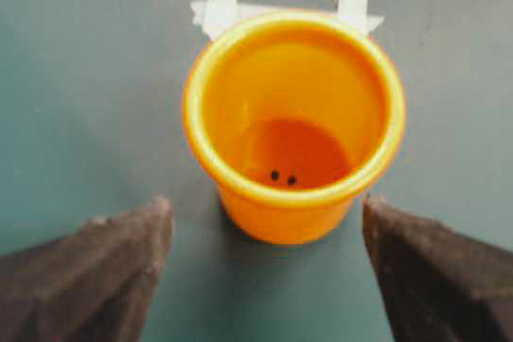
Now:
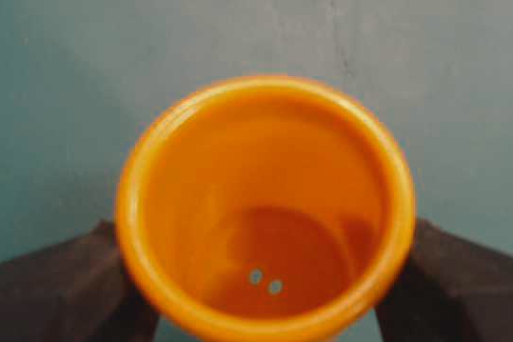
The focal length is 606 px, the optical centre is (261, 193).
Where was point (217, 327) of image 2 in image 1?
moved
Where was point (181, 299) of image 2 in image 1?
moved
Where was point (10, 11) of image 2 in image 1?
[17, 74]
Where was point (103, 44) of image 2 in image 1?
[118, 122]
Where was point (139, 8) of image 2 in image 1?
[160, 82]
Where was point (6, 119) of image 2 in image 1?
[5, 204]
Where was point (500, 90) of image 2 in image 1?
out of view
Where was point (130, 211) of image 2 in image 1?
moved
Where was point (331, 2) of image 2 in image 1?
hidden
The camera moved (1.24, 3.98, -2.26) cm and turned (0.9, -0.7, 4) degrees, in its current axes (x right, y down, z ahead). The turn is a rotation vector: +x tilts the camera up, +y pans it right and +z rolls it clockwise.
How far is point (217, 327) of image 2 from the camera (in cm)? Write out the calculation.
Match in image 1: it moved, so can't triangulate
Estimated depth: about 10.0 cm
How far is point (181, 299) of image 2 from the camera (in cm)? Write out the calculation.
Match in image 1: it moved, so can't triangulate
Estimated depth: about 10.4 cm
